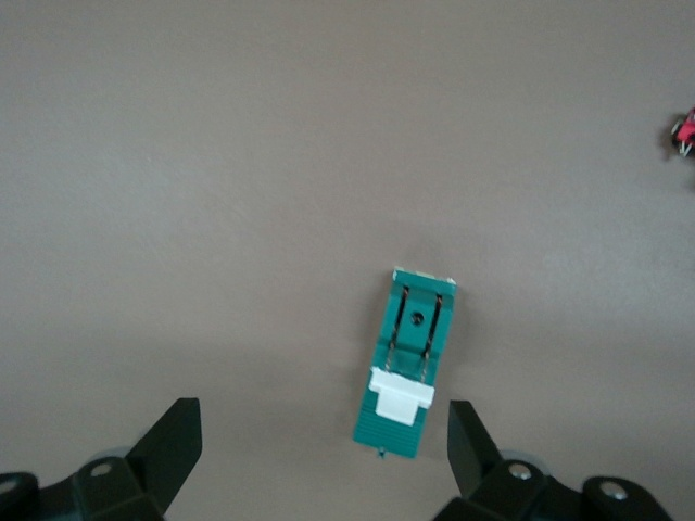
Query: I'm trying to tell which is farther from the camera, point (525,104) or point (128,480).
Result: Point (525,104)
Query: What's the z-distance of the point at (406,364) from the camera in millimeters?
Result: 262 mm
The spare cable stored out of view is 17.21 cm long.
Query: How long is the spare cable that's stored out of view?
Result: The spare cable is 17.21 cm long.
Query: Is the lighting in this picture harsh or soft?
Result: Soft and rather dim
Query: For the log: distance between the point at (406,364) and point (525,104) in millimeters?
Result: 214 mm
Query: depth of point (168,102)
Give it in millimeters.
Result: 345 mm
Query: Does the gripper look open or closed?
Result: Open
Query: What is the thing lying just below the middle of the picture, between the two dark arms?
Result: It is a teal rectangular plastic piece with two long slots and a white T-shaped part on it.
